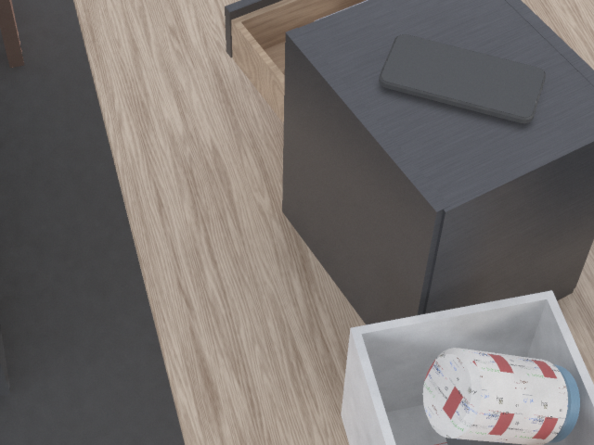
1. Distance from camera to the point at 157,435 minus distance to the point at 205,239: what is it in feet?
1.8ft
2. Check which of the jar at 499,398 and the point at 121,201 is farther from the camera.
The point at 121,201
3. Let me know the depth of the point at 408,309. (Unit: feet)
3.8ft
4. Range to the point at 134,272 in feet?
6.9ft
